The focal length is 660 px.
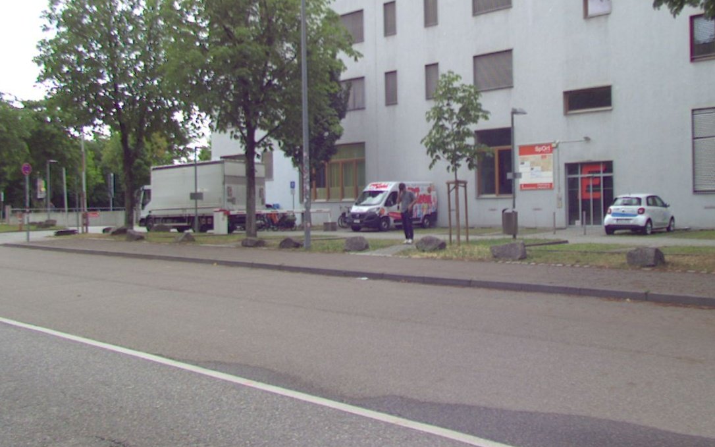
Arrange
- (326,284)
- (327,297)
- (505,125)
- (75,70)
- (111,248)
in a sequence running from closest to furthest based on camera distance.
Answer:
(327,297)
(326,284)
(111,248)
(75,70)
(505,125)

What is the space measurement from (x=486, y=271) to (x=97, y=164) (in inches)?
2999

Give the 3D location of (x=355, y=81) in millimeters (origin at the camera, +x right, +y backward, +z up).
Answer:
(-80, -39317, 8314)

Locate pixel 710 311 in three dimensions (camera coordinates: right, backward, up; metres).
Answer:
(4.36, -7.92, -1.06)

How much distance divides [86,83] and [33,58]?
2278 millimetres

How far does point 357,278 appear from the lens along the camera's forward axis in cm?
1257

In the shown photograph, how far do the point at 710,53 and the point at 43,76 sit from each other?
95.7 ft

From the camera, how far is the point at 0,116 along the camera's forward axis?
37778mm

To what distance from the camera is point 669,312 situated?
798 centimetres

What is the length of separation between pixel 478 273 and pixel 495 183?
24664mm

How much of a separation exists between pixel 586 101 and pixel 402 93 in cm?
1002

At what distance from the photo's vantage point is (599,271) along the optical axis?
36.3 ft

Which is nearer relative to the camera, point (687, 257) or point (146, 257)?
point (687, 257)

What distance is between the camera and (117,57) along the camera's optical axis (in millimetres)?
24473

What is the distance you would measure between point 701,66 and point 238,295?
77.4 ft

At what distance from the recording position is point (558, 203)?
101 feet

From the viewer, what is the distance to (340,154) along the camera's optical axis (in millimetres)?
40786

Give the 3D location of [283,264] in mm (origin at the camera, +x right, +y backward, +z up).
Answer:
(-1614, -14596, -863)

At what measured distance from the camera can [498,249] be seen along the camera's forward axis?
14.1 m

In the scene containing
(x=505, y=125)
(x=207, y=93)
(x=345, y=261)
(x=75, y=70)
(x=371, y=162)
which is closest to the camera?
(x=345, y=261)

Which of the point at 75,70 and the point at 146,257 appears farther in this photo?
the point at 75,70

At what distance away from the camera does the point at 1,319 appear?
9.02 m

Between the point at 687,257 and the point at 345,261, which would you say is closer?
the point at 687,257
